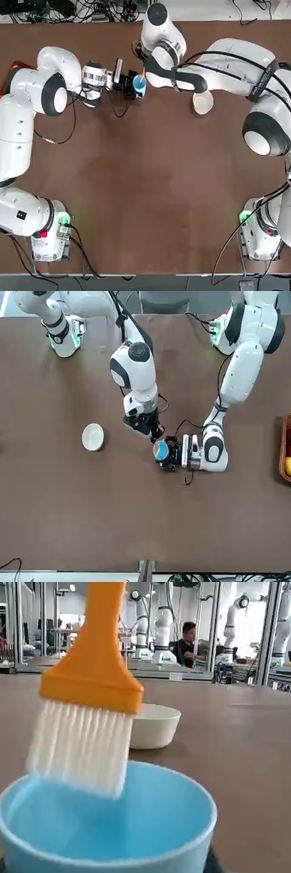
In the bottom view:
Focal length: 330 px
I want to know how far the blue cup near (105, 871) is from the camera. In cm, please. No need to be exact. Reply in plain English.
Looks like 9 cm.
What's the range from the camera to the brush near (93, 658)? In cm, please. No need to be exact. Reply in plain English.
Around 12 cm.
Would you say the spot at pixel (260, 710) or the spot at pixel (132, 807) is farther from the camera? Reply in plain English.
The spot at pixel (260, 710) is further.
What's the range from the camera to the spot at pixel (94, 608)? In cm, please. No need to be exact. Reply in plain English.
Roughly 12 cm from the viewpoint.
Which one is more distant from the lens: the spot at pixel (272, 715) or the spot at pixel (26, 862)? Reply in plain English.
The spot at pixel (272, 715) sits farther back.
